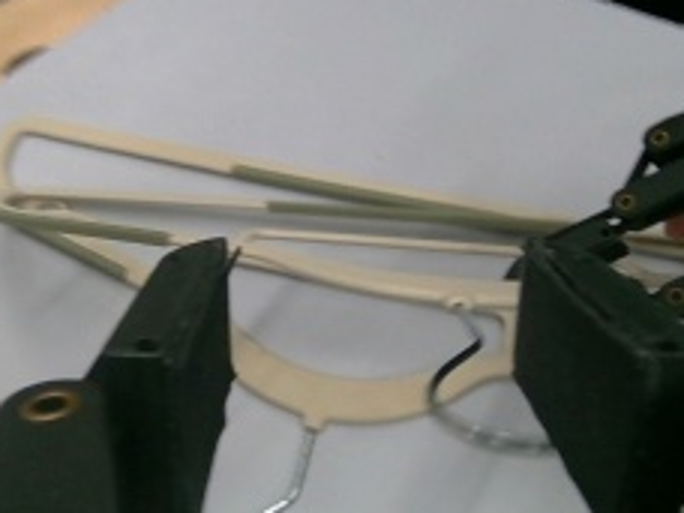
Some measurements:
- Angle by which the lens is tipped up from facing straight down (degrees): 36
